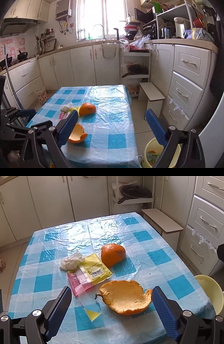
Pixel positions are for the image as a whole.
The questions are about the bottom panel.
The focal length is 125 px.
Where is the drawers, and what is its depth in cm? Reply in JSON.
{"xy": [210, 224], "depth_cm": 52.6}
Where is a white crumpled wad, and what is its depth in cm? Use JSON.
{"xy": [71, 262], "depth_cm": 32.5}
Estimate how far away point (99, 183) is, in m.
1.017
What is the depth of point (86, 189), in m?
1.025
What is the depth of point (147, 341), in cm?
18.0
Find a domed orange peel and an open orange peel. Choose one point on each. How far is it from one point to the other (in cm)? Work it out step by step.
Domed orange peel: pixel (112, 255), depth ~ 32.6 cm
Open orange peel: pixel (126, 301), depth ~ 24.7 cm
Difference in the image plane ~ 10.0 cm
Depth difference = 32.6 - 24.7 = 7.9 cm
Distance = sqrt(difference in the image plane**2 + depth difference**2) = sqrt(10.0**2 + 7.9**2) = 12.7 cm
